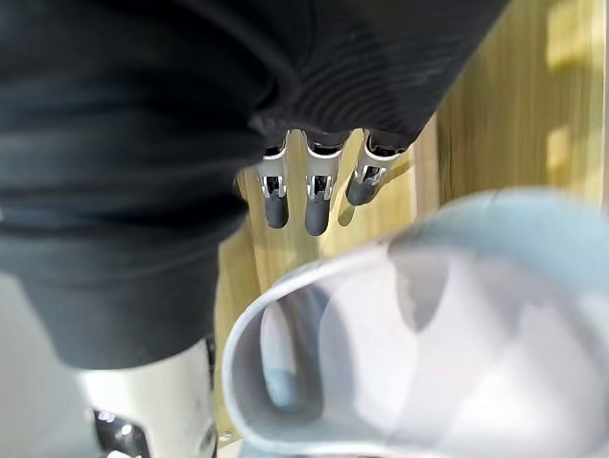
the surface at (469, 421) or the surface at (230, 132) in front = surface at (230, 132)
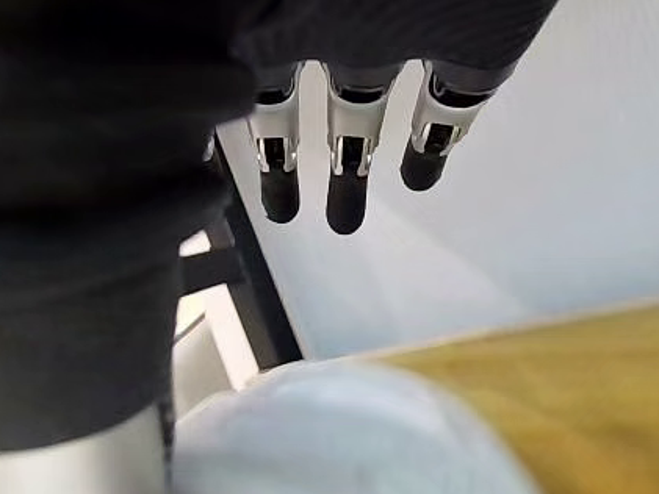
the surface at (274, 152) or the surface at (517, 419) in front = surface at (274, 152)
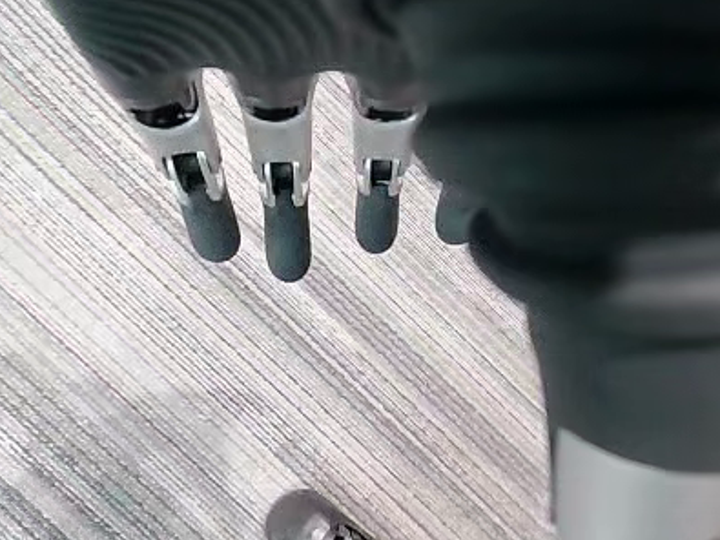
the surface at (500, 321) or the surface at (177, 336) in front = surface at (177, 336)
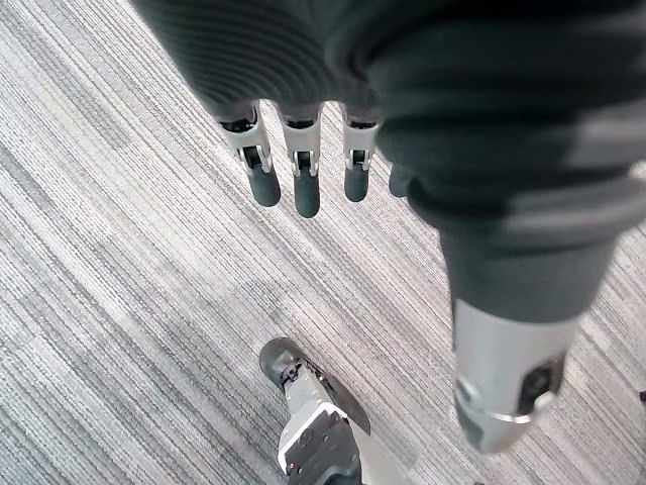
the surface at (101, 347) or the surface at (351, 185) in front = surface at (351, 185)
